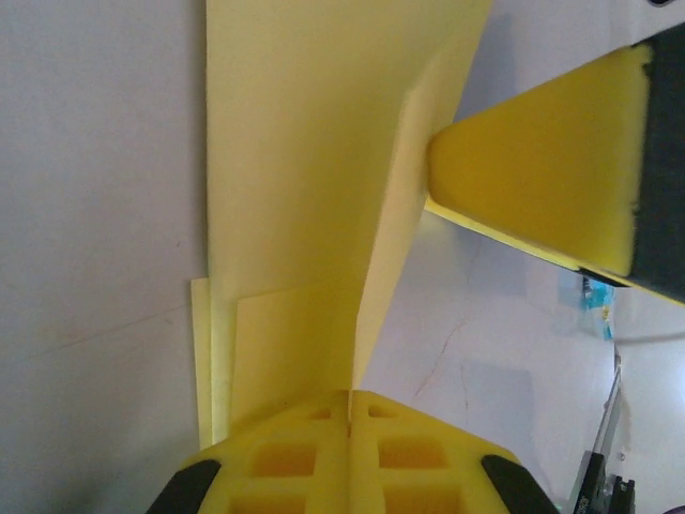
(1) More than 2 in between the camera and the sheet near (310, 161)?
A) Yes
B) No
Solution: A)
(2) Not the pixel distance, the real one: how far is the sheet near (310, 161) from pixel (641, 338)?
A) 25.0 in
B) 12.1 in
Solution: A)
(3) Is it pixel (315, 422) or pixel (545, 18) that's closer to the camera?
A) pixel (545, 18)
B) pixel (315, 422)
Solution: B)
(4) Which is closer: pixel (102, 290), pixel (641, 338)?
A) pixel (102, 290)
B) pixel (641, 338)
Solution: A)
(5) farther from camera: pixel (396, 207) or pixel (40, 192)?
A) pixel (396, 207)
B) pixel (40, 192)
Solution: A)
